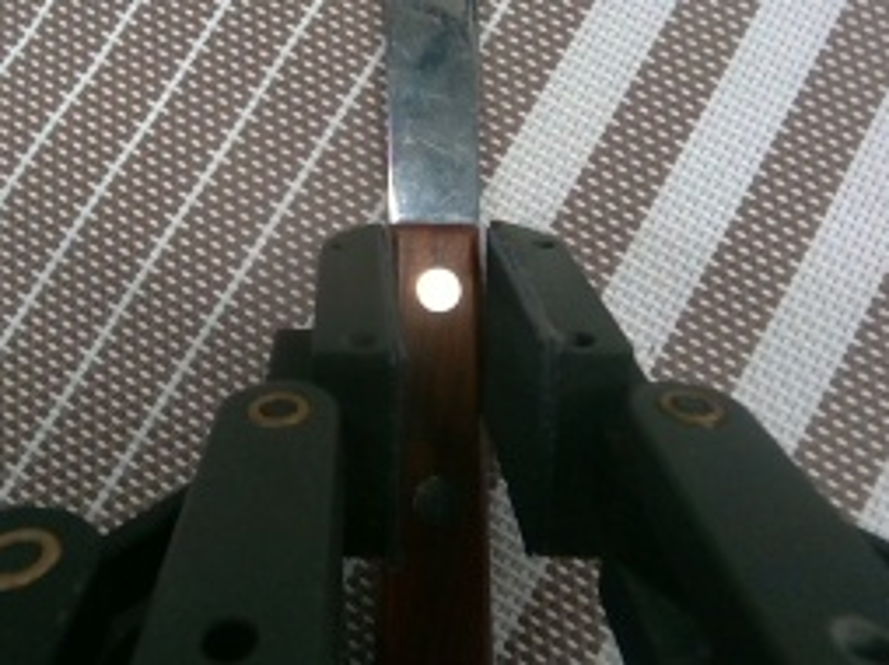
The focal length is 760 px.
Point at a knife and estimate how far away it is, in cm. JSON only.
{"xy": [435, 579], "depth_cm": 8.4}
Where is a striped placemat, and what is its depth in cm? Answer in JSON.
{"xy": [5, 43], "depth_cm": 12.2}
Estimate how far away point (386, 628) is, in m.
0.084
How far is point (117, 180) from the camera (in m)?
0.117
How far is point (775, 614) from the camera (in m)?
0.048
